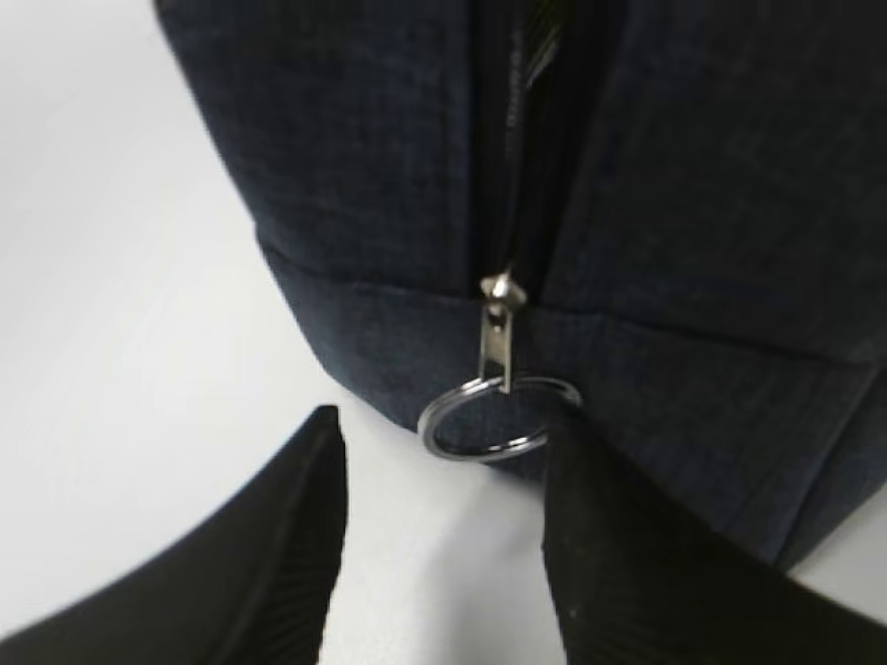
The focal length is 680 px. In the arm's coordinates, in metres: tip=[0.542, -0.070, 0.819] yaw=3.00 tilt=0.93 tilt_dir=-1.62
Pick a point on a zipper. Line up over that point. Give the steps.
Zipper: pixel (528, 165)
Where the gripper would land: (469, 529)
Error right in the picture ≈ 0.017 m
Error up in the picture ≈ 0.020 m
Picture right, in the arm's axes = (cos(yaw), sin(yaw)) = (cos(3.00), sin(3.00)) = (-0.990, 0.141)
Picture up, in the arm's axes = (-sin(yaw), cos(yaw)) = (-0.141, -0.990)
Move = error right * picture right + error up * picture up = 0.017 * (-0.990, 0.141) + 0.020 * (-0.141, -0.990) = (-0.020, -0.017) m
New position = tip + move = (0.542, -0.070) + (-0.020, -0.017) = (0.522, -0.087) m
Length of the move = sqrt((-0.020)^2 + (-0.017)^2) = 0.026 m
Lined up before moving (within 0.02 m)? 0.026 >= 0.02, so no
